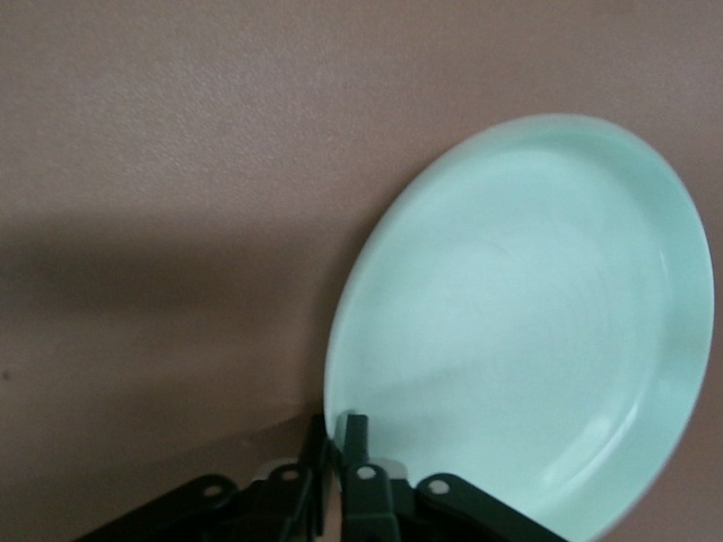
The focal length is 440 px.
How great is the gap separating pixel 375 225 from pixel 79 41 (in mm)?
99

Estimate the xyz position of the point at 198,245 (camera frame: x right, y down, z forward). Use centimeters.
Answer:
(-5.2, -0.9, 13.6)

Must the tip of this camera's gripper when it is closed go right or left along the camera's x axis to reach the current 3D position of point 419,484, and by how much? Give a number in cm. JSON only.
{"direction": "right", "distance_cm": 2.4}

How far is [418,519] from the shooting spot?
10.7 centimetres

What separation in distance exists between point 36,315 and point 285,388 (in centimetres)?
7.7

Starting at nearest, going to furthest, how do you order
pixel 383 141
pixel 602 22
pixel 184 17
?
1. pixel 184 17
2. pixel 383 141
3. pixel 602 22

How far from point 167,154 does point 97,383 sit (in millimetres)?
73

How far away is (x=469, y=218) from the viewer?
0.160 m

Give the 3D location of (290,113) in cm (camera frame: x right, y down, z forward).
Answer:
(-2.3, -5.1, 13.8)

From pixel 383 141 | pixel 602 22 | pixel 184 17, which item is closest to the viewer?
pixel 184 17

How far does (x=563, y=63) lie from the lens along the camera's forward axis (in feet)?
0.554

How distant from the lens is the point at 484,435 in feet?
0.598

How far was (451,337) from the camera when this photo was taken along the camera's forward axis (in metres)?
0.169

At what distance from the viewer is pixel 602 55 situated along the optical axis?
0.573 feet

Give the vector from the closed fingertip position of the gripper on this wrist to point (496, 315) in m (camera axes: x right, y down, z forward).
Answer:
(0.063, -0.046, 0.010)

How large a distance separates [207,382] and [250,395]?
0.050 feet

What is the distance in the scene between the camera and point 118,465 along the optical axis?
0.454 feet

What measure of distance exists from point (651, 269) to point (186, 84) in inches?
7.94

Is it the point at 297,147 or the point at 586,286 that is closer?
the point at 297,147

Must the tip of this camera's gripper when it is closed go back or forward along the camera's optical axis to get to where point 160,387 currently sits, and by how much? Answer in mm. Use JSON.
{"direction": "back", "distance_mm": 25}

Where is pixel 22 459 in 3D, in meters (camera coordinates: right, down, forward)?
(-0.101, 0.054, 0.129)

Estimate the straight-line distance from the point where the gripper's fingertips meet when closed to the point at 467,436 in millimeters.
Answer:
55

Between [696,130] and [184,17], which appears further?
[696,130]

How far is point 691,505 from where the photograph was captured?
0.246 meters

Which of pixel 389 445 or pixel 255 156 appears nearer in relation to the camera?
pixel 255 156

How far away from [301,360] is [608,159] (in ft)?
0.469

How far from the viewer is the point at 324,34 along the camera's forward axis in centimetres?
13.8
